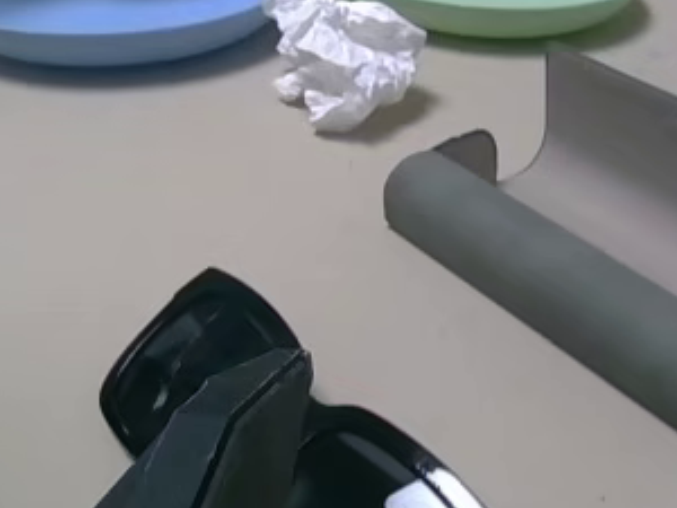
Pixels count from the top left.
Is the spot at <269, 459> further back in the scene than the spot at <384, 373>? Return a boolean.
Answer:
false
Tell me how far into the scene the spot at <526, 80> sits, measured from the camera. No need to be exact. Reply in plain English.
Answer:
Looks like 0.44 meters.
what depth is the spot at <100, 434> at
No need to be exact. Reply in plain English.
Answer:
0.24 meters, roughly.
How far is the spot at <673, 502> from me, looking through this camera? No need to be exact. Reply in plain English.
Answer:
Approximately 0.22 meters.
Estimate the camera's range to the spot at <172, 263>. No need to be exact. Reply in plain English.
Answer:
About 0.31 meters from the camera.
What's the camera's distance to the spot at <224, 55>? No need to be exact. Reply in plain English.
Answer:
Approximately 0.46 meters.
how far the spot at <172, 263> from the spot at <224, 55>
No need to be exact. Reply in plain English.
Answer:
Roughly 0.18 meters.
